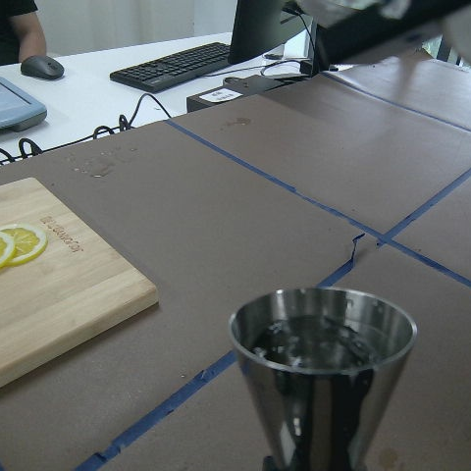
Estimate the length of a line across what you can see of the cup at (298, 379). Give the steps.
Real size: about 3.6 cm
Edge pixels: (245, 379), (396, 379)
Apparent size = 396 - 245 = 151 px
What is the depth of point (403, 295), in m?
0.43
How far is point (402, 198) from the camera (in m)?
0.58
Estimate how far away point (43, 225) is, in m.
0.44
